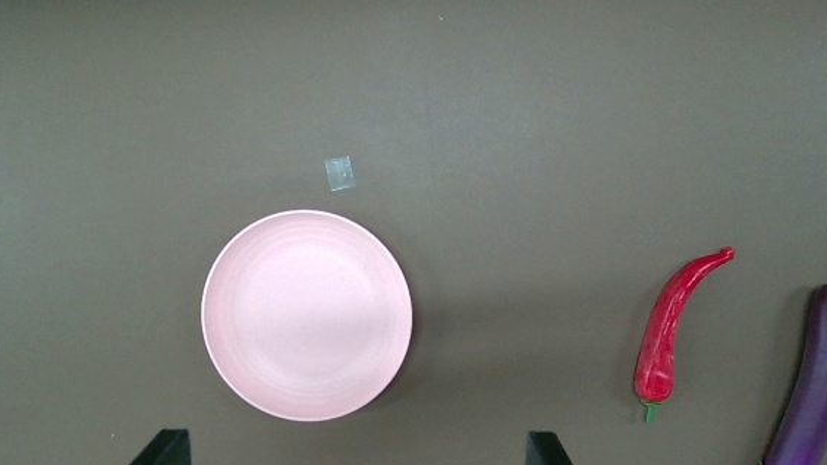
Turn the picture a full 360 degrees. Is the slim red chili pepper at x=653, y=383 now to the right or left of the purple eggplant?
left

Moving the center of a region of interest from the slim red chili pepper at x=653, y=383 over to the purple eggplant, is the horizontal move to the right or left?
right

